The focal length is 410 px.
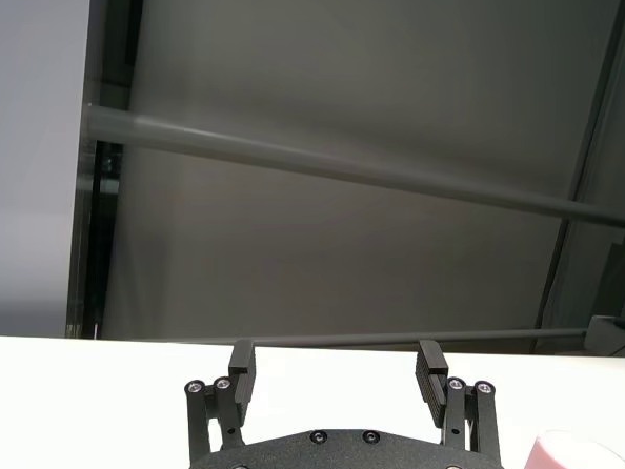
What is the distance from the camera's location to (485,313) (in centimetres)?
129.9

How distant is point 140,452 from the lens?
285 mm

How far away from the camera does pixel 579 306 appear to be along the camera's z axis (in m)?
1.451

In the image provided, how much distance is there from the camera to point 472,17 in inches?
40.97

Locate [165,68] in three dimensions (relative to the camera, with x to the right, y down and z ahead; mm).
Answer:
(-281, -317, 791)

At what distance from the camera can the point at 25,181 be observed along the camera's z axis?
425mm

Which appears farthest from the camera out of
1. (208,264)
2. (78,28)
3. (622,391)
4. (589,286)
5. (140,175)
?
(589,286)

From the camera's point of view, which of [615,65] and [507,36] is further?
[615,65]

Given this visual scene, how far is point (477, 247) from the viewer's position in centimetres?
121.5

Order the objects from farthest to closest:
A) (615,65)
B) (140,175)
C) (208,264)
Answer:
(615,65) → (208,264) → (140,175)

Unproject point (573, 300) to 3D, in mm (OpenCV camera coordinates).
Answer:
(927, 233, 1440)

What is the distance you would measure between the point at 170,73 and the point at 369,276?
0.657m

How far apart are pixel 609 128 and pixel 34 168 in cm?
159.2

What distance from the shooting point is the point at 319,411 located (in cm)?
37.3

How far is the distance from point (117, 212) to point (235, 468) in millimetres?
819

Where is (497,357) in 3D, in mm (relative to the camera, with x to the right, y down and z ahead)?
(263, 174, 579)

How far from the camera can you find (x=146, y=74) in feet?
2.584

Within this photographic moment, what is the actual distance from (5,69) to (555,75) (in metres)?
1.327

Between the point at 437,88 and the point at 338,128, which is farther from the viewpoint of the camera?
the point at 437,88

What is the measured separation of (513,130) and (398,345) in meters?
0.709

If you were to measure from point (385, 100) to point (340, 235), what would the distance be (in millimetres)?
339

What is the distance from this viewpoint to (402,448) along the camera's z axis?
0.113 m

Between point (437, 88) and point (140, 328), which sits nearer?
point (140, 328)
